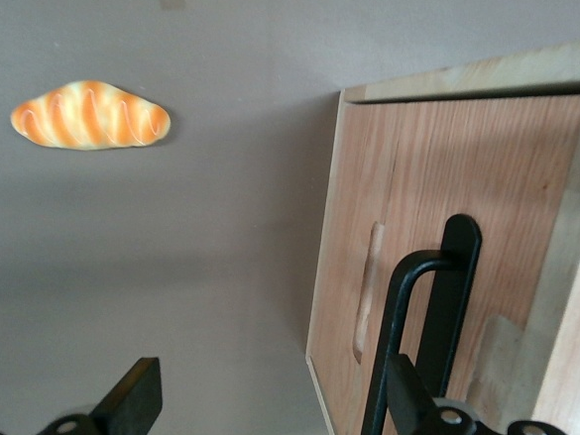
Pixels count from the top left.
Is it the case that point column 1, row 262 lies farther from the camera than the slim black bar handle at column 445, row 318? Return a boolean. true
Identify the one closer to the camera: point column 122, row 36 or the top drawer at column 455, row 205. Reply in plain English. Looking at point column 122, row 36 and the top drawer at column 455, row 205, the camera sits closer to the top drawer at column 455, row 205.
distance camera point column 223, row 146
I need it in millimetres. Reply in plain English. The range from the camera to point column 223, row 146 is 415 millimetres.
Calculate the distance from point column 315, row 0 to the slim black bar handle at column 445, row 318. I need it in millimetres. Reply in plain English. The slim black bar handle at column 445, row 318 lies at a distance from point column 315, row 0 of about 340 millimetres.
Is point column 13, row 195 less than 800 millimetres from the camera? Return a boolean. true
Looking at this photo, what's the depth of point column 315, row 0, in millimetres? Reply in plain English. From the lens, point column 315, row 0 is about 391 millimetres away.
